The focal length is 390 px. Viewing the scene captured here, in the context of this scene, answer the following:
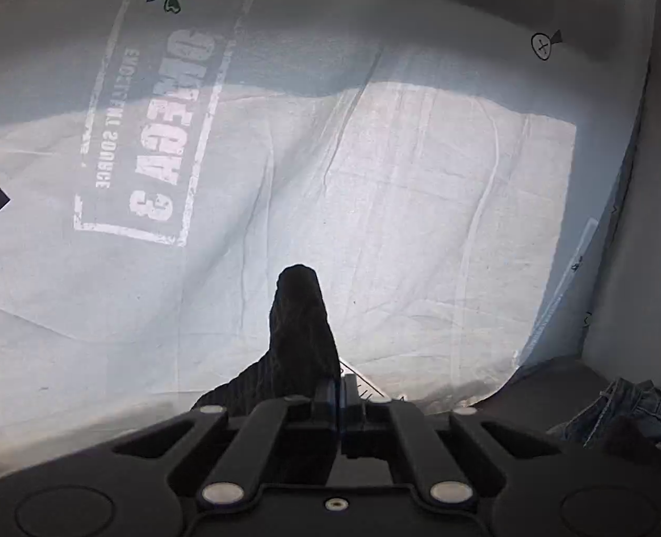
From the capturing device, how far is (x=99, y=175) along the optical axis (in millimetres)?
253

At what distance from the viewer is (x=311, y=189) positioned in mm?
329

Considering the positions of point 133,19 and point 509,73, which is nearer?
point 133,19

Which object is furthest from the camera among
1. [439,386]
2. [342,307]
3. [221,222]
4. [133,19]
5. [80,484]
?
[439,386]

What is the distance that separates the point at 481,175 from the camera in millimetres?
378

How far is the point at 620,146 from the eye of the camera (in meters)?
0.422

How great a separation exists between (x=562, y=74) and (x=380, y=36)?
230 millimetres

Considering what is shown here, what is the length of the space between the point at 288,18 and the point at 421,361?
40.0 cm

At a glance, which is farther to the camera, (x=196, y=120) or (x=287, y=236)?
(x=287, y=236)

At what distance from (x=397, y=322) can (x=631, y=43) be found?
514mm

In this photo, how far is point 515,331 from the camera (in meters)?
0.488

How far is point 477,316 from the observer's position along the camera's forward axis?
46.7 centimetres

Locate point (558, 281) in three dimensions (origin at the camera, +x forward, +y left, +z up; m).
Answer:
(0.487, -0.321, -0.015)

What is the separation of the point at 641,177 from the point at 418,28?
388mm

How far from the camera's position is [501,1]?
0.935ft

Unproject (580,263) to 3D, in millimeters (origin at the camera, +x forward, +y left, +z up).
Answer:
(490, -365, 12)

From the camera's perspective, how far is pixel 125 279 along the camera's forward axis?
0.302m

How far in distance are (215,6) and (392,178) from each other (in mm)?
215

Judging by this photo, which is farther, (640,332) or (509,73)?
(640,332)

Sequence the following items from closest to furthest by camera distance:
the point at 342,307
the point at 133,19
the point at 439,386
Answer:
the point at 133,19 < the point at 342,307 < the point at 439,386

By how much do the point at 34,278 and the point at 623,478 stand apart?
374 mm

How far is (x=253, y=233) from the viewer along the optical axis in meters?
0.330

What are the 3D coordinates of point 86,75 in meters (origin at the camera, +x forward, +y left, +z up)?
(0.213, 0.173, 0.139)
